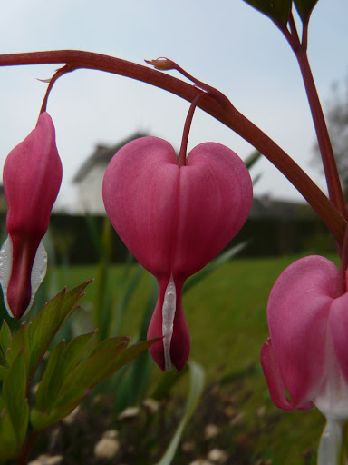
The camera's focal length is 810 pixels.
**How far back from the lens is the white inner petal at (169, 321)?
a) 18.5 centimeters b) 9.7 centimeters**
b) 9.7 centimeters

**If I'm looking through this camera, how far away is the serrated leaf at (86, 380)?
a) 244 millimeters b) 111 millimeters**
b) 111 millimeters

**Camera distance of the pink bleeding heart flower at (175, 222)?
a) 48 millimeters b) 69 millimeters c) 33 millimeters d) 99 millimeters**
d) 99 millimeters

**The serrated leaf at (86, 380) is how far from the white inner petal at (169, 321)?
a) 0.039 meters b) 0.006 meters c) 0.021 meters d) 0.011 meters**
c) 0.021 meters

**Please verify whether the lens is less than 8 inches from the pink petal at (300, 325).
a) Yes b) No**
a) Yes

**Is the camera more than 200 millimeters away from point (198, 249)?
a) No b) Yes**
a) No

